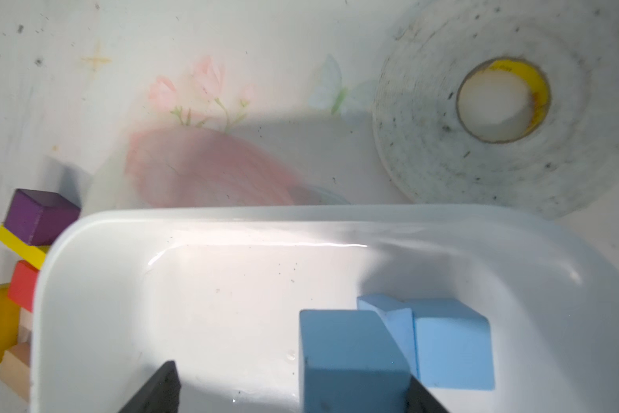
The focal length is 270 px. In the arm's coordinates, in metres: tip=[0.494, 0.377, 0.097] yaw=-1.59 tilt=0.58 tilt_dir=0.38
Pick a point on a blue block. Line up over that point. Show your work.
Blue block: at (353, 363)
Spot straight below the gripper: (304, 316)
Offset right in the image ≈ 0.026 m
Offset up in the image ≈ 0.013 m (measured in the arm's xy plane; from this camera angle, the point appears below the landing spot)
Image right, in the arm's axes = (cos(yaw), sin(yaw)) = (cos(-1.59), sin(-1.59)) = (-0.019, -1.000)
Image up, in the arm's axes = (-sin(yaw), cos(yaw)) = (1.000, -0.019)
Move = offset right · image right + offset up · image up = 0.026 · (-0.019, -1.000) + 0.013 · (1.000, -0.019) = (0.013, -0.026) m
Target = tip + move = (0.494, 0.377) + (0.013, -0.026) = (0.507, 0.351) m
Distance to move = √(0.013² + (-0.026)²) = 0.029 m
Already lined up (within 0.02 m)? 0.029 ≥ 0.02, so no
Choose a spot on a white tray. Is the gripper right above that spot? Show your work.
White tray: at (192, 287)
Spot straight below the gripper: (304, 316)
Offset right in the image ≈ -0.076 m
Offset up in the image ≈ 0.012 m
Image right, in the arm's axes = (cos(yaw), sin(yaw)) = (cos(-1.59), sin(-1.59)) = (-0.019, -1.000)
Image up, in the arm's axes = (-sin(yaw), cos(yaw)) = (1.000, -0.019)
Move = offset right · image right + offset up · image up = -0.076 · (-0.019, -1.000) + 0.012 · (1.000, -0.019) = (0.013, 0.076) m
Target = tip + move = (0.494, 0.377) + (0.013, 0.076) = (0.507, 0.453) m
Distance to move = √(0.013² + 0.076²) = 0.077 m
Lined up (within 0.02 m)? 0.077 ≥ 0.02, so no
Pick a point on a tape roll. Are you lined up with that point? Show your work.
Tape roll: at (545, 21)
Spot straight below the gripper: (304, 316)
Offset right in the image ≈ 0.125 m
Offset up in the image ≈ 0.150 m
Image right, in the arm's axes = (cos(yaw), sin(yaw)) = (cos(-1.59), sin(-1.59)) = (-0.019, -1.000)
Image up, in the arm's axes = (-sin(yaw), cos(yaw)) = (1.000, -0.019)
Move = offset right · image right + offset up · image up = 0.125 · (-0.019, -1.000) + 0.150 · (1.000, -0.019) = (0.148, -0.128) m
Target = tip + move = (0.494, 0.377) + (0.148, -0.128) = (0.642, 0.249) m
Distance to move = √(0.148² + (-0.128)²) = 0.196 m
Lined up (within 0.02 m)? 0.196 ≥ 0.02, so no
